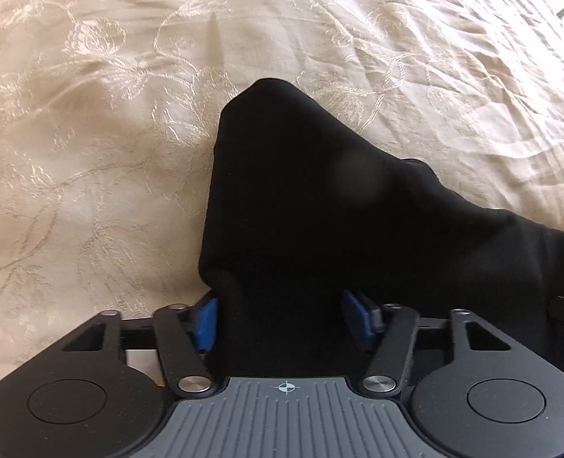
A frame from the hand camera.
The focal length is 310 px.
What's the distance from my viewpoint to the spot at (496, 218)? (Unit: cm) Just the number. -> 15.1
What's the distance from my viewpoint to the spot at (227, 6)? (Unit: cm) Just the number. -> 20.2
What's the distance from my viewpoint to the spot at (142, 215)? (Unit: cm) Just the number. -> 14.8
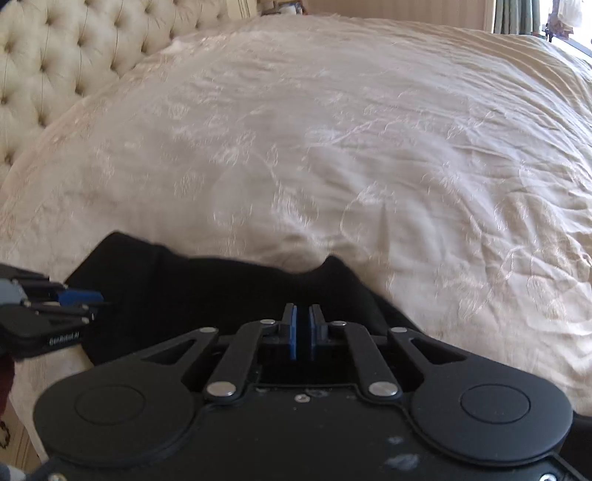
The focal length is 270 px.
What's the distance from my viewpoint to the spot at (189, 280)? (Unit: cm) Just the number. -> 24.3
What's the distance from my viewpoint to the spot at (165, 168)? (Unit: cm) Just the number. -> 38.6
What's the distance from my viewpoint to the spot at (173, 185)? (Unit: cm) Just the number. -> 35.7
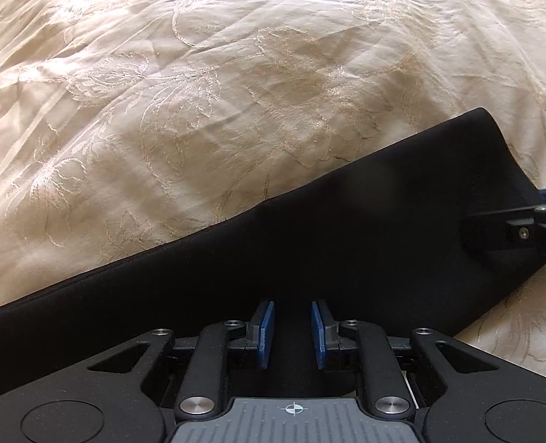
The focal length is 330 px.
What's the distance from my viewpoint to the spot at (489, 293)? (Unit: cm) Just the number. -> 13.1
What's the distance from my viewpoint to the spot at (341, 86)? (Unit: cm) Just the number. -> 16.7
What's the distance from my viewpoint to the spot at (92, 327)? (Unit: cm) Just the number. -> 12.4
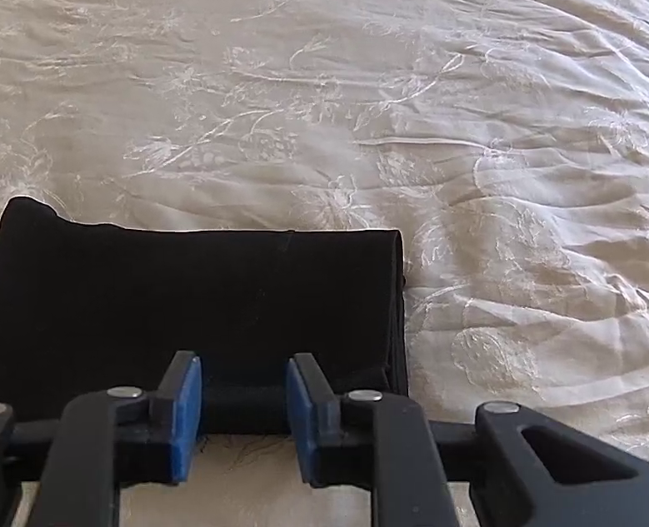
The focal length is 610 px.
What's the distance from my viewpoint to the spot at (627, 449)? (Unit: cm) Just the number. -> 32.7
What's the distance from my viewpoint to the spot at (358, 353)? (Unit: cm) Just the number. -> 38.5
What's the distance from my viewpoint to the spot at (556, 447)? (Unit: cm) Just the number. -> 8.2
